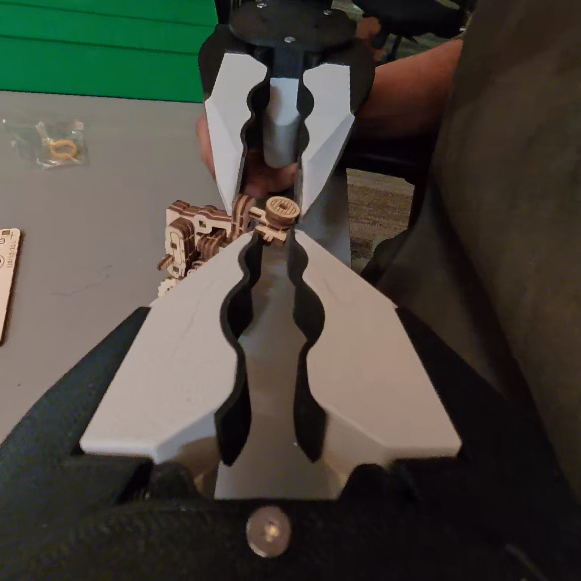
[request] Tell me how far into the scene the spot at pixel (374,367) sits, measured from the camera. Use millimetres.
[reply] 80 millimetres.
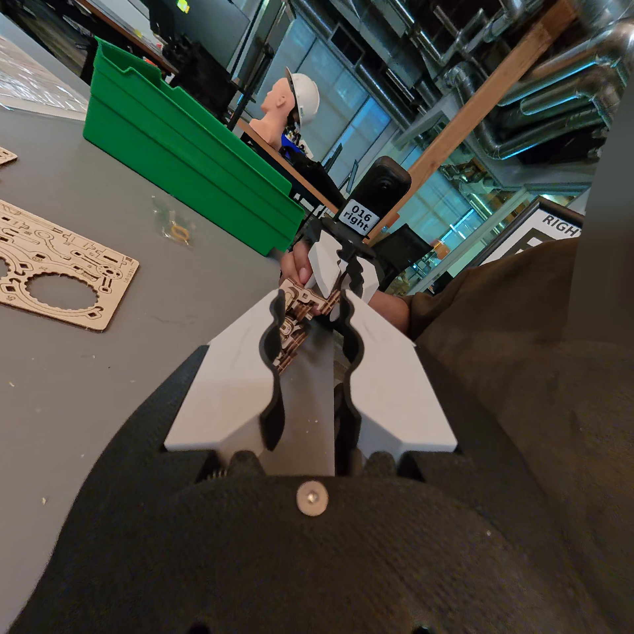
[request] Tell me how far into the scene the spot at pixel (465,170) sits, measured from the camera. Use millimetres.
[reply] 4744 millimetres.
